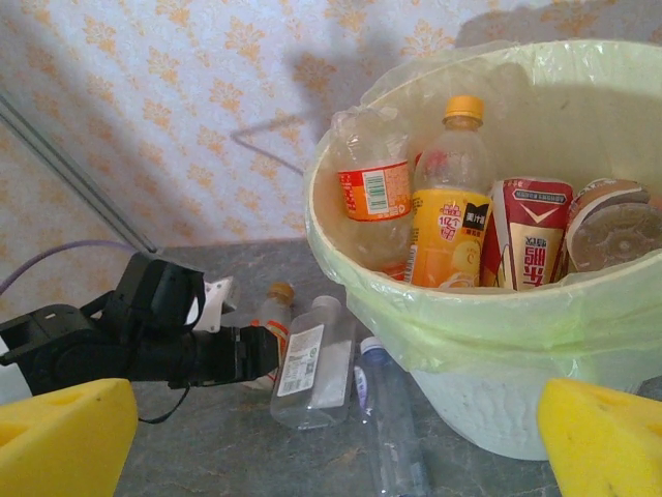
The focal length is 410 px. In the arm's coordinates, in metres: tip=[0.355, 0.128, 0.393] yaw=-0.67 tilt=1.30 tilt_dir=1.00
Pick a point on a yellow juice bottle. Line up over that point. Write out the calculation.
Yellow juice bottle: at (450, 228)
Going straight down, the gripper lands: below the picture
Gap right in the picture ≈ 0.044 m
Gap up in the picture ≈ 0.185 m
Picture right, in the arm's axes = (cos(yaw), sin(yaw)) = (cos(-0.67), sin(-0.67)) = (0.784, -0.621)
Picture up, in the arm's axes = (-sin(yaw), cos(yaw)) = (0.621, 0.784)
Move = gap right · picture right + gap up · picture up = 0.044 · (0.784, -0.621) + 0.185 · (0.621, 0.784) = (0.149, 0.118) m
New position = tip + move = (0.355, 0.128) + (0.149, 0.118) = (0.504, 0.246) m
Length of the move = √(0.149² + 0.118²) = 0.190 m
Lined up before the move (within 0.02 m)? 0.190 ≥ 0.02, so no
